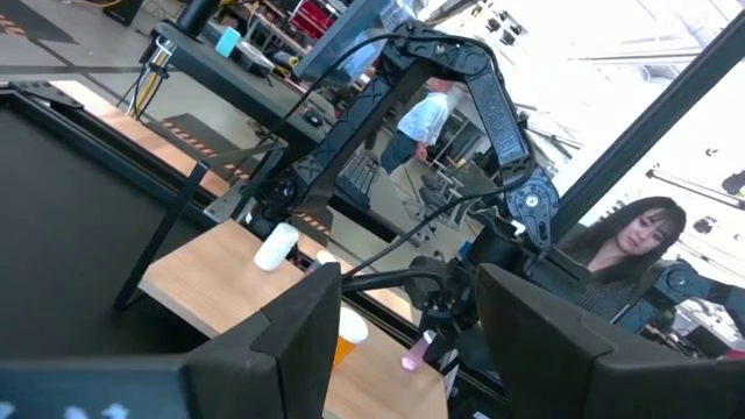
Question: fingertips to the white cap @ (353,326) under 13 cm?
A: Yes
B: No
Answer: B

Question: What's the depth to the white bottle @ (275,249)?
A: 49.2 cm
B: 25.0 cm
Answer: A

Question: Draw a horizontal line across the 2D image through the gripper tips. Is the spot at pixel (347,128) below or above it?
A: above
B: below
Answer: A

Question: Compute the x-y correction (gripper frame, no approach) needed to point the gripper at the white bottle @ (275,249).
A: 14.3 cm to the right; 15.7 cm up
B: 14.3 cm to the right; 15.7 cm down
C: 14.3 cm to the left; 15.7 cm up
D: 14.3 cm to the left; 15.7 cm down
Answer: D

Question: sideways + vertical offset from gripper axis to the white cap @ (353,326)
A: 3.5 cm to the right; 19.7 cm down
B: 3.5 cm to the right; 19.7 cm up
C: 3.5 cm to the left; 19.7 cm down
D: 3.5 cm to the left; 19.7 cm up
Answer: C

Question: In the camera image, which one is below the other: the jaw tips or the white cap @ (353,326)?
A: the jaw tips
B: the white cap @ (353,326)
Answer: B

